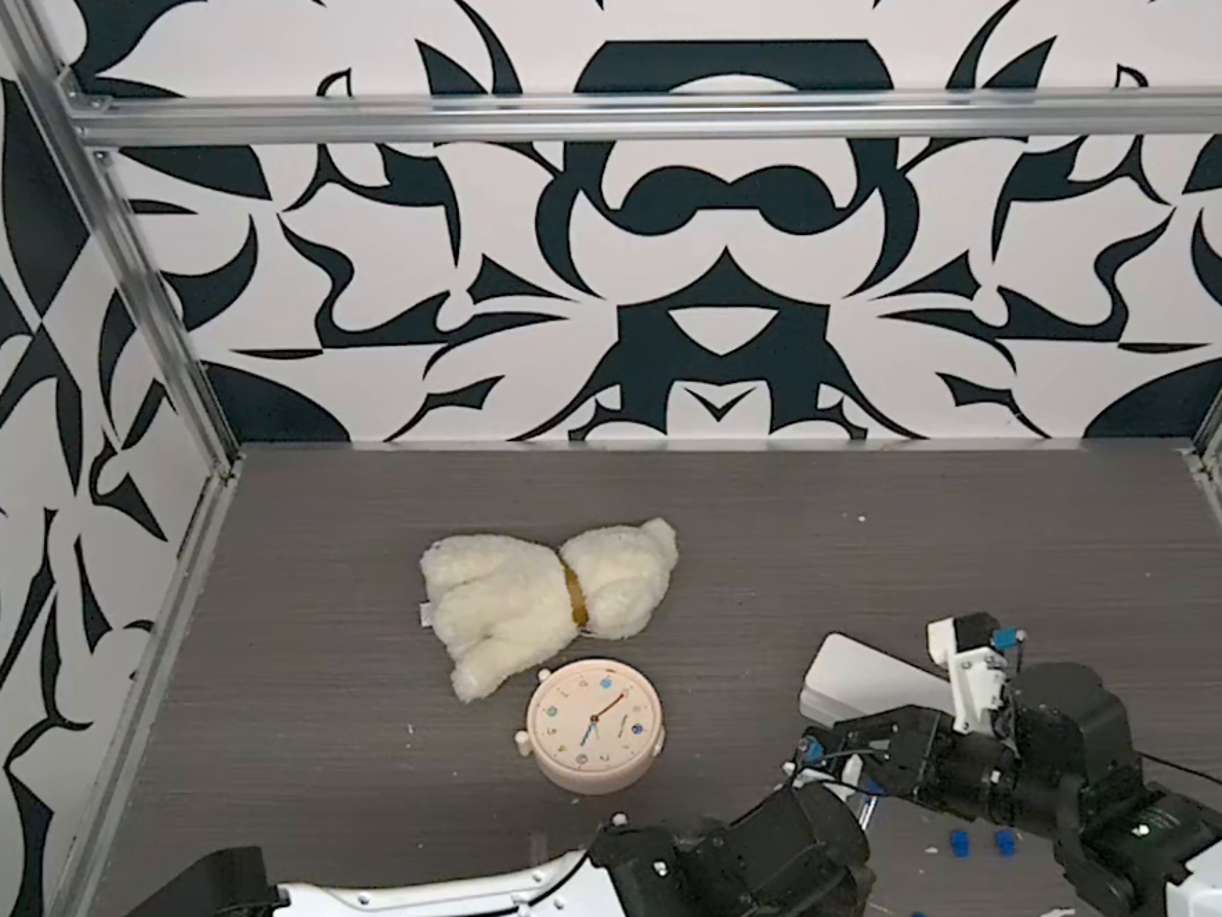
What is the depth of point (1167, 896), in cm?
59.0
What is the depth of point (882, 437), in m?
1.268
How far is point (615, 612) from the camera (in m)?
0.974
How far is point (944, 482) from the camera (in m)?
1.223
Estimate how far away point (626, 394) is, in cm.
122.3
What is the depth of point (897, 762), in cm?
74.5
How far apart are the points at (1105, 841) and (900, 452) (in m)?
0.696
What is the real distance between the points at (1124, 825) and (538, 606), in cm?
54.2
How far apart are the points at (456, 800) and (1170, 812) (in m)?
0.603
